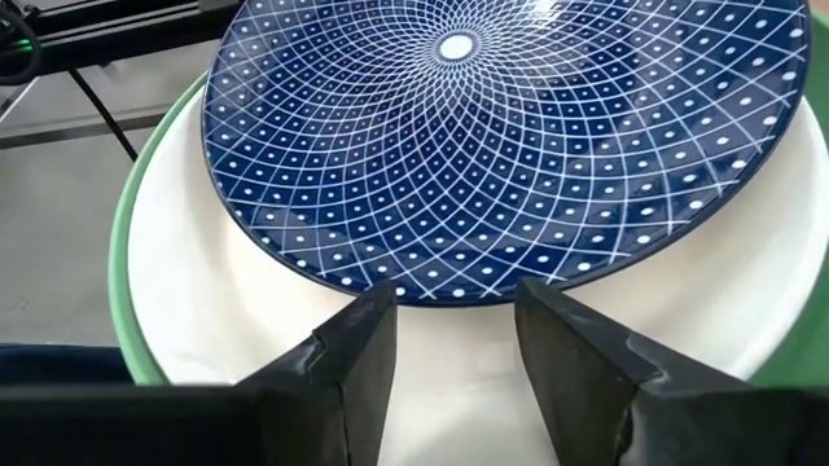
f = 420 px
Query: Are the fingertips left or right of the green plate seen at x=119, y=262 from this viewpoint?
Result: right
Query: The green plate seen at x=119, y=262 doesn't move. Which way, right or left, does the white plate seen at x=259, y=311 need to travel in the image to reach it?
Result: left
